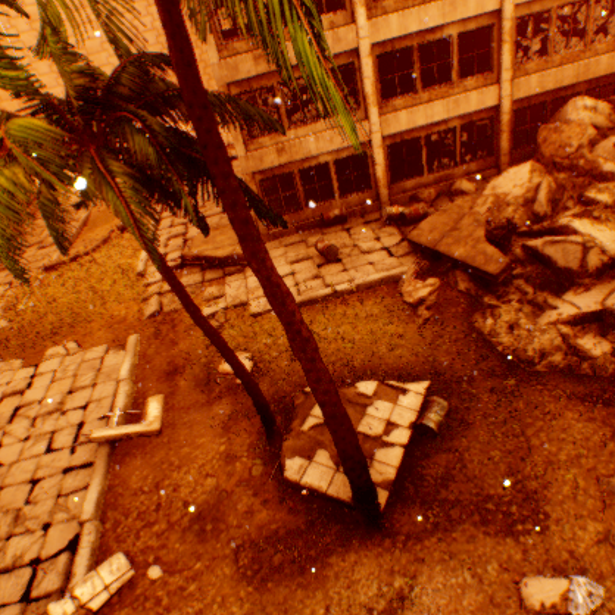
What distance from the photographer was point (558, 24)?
80.1 feet

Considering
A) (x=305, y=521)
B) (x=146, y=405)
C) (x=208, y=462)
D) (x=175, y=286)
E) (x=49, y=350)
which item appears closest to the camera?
(x=175, y=286)

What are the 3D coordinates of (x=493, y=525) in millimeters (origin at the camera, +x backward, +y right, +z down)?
(-8028, 3256, 3847)

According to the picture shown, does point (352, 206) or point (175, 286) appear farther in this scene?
point (352, 206)

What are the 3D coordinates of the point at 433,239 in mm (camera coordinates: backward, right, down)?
(-14977, 3941, -2106)

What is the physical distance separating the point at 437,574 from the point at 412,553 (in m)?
0.53

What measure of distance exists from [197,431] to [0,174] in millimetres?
7859

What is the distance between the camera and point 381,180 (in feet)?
61.5

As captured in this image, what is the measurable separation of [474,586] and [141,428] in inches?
339

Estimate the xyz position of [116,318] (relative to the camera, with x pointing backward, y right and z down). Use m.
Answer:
(-17.58, -7.13, 0.46)

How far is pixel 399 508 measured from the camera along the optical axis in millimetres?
8861

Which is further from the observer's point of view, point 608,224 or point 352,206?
point 352,206

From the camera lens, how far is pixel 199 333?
15.4 metres

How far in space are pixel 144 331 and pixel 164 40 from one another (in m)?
48.8

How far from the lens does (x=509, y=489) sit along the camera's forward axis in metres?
8.22

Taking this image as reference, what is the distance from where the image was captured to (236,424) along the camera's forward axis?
1179 centimetres

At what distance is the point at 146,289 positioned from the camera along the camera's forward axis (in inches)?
723

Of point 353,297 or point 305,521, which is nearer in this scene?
point 305,521

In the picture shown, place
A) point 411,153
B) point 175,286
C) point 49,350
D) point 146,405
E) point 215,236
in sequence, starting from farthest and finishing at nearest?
point 411,153
point 215,236
point 49,350
point 146,405
point 175,286

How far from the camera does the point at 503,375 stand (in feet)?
37.8

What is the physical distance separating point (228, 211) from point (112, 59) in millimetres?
58084

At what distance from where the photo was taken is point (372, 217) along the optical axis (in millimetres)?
18960

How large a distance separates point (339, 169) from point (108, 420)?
16.4 metres
